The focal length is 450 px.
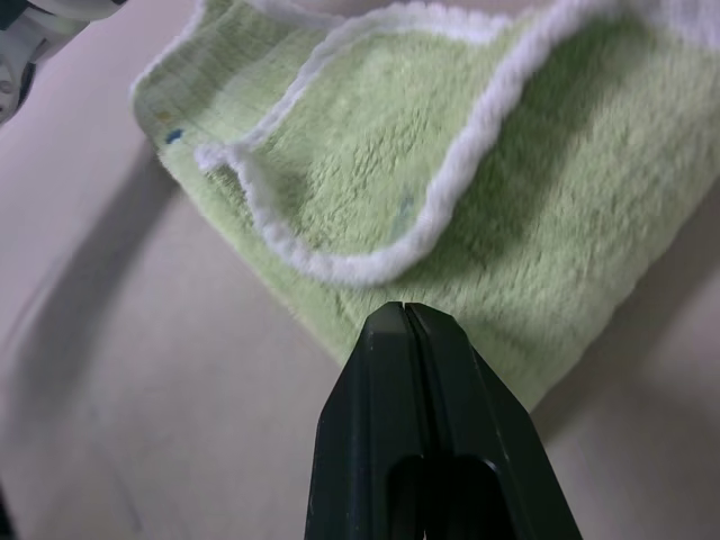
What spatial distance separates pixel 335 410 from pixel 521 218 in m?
0.061

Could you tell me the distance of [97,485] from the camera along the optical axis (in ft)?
0.642

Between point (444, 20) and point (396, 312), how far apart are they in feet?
0.342

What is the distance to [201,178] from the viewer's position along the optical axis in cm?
18.0

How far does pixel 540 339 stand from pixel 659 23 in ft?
0.236

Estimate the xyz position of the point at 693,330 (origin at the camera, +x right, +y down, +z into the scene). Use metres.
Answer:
(0.077, 0.014, 0.100)

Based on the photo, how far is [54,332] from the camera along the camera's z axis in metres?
0.262

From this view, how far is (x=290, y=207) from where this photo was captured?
0.446 ft

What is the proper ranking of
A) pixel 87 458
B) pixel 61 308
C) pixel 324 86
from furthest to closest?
pixel 61 308
pixel 87 458
pixel 324 86

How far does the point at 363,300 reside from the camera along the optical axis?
0.369 feet

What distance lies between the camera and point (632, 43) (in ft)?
0.307

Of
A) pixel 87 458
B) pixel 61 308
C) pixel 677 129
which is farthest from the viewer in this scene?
pixel 61 308

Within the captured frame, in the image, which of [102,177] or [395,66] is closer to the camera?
[395,66]

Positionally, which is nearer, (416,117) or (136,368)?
(416,117)

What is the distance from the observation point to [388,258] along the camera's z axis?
0.104m

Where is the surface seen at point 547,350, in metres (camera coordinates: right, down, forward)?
(0.041, 0.017, 0.094)

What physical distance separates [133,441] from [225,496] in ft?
0.209

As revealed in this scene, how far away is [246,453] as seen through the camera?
159mm

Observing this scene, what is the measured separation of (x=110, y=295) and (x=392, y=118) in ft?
0.643

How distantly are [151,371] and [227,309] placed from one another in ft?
0.169

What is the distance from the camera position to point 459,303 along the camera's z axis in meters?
0.102

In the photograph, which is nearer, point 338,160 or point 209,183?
point 338,160

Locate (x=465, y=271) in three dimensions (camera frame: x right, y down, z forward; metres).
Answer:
(0.026, 0.000, 0.103)
